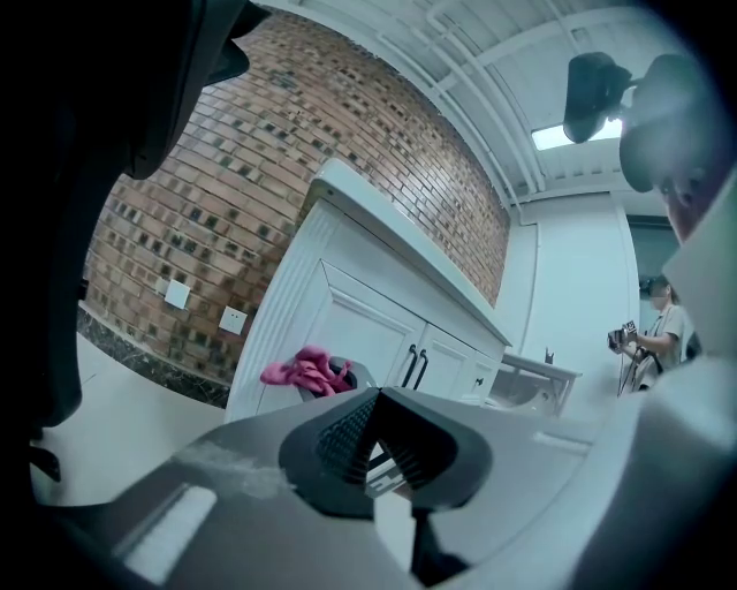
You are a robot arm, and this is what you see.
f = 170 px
Q: What's the camera depth reading for pixel x=366, y=136? Give it in centimetres. Answer in a sentence.
A: The range from the camera to pixel x=366, y=136 is 76 cm.
Q: Is pixel x=310, y=216 at a shallower depth than pixel x=236, y=246? True or false?
A: True.
Q: What's the range from the camera to pixel x=223, y=290? Give it in centimetres. Answer in a sentence.
A: Along the camera's viewing axis, pixel x=223, y=290 is 53 cm out.
Q: Could you figure out which of pixel x=458, y=287 and pixel x=392, y=180 is farther away? Answer in a sentence.
A: Of pixel x=458, y=287 and pixel x=392, y=180, the one sitting further away is pixel x=392, y=180.
Q: From the camera, how far is pixel x=297, y=277? Give it in centimetres. Answer in a sentence.
A: The range from the camera to pixel x=297, y=277 is 25 cm.
